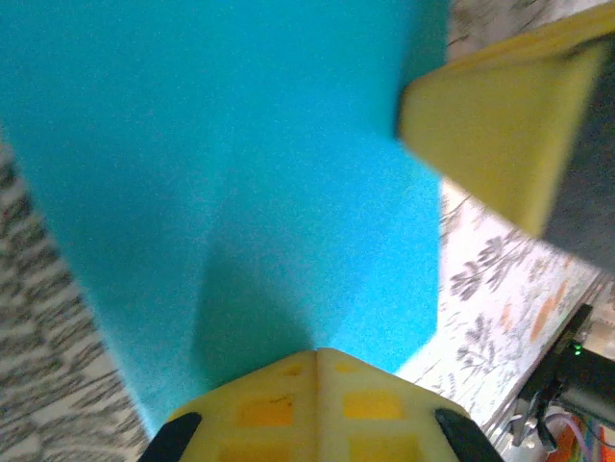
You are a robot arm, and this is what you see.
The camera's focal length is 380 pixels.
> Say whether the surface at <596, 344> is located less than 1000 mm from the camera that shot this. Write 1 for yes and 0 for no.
1
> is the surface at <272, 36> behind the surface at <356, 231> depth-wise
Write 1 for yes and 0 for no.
0
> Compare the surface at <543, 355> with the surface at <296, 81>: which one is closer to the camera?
the surface at <296, 81>
